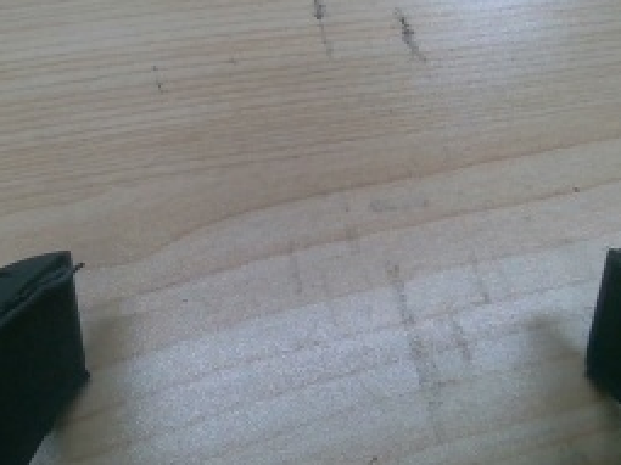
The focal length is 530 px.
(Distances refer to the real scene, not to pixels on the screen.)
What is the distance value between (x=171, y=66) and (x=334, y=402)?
0.089 meters

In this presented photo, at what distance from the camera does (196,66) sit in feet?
0.430

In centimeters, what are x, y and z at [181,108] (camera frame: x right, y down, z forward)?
(-3.1, -3.0, 12.5)

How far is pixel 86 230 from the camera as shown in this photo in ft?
0.359

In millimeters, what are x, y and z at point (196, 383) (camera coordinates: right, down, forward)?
(-21, 28, 96)

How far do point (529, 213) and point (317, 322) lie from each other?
5.2 cm

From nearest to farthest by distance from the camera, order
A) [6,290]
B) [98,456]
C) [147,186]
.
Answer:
1. [6,290]
2. [98,456]
3. [147,186]

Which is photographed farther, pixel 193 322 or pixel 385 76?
pixel 385 76

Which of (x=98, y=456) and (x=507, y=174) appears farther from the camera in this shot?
(x=507, y=174)

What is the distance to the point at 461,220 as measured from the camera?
11.5 cm

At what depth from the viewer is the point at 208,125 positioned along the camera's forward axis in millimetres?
123

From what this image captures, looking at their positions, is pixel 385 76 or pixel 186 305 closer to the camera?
pixel 186 305

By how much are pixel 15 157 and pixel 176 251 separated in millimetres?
46

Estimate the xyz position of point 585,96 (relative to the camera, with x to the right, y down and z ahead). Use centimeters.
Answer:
(6.6, -3.3, 13.2)

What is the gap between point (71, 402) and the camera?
93 mm

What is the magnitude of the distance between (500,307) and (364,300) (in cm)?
2.7

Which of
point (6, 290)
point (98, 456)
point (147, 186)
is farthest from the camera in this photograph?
point (147, 186)

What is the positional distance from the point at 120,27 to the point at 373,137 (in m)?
0.073

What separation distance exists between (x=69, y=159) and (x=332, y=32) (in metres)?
0.073

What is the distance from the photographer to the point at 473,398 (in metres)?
0.098

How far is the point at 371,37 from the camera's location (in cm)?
13.8

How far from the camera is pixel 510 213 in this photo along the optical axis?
116 millimetres

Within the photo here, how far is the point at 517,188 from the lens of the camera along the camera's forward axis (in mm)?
119
